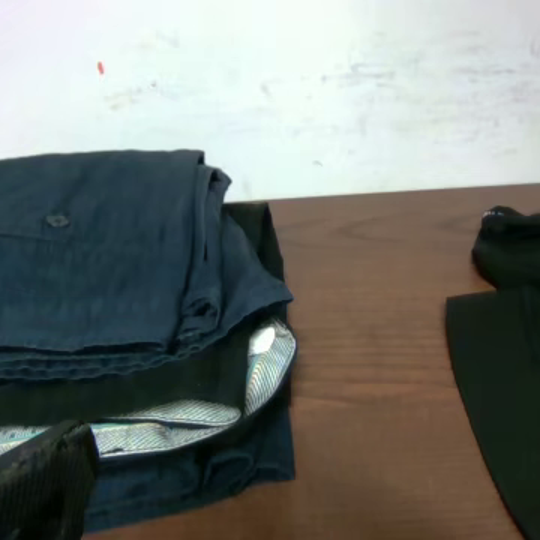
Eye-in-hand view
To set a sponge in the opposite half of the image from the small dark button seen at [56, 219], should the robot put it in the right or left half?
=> Right.
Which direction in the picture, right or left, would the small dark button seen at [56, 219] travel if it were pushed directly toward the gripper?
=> Right.
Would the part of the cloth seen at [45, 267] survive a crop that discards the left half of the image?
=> No.
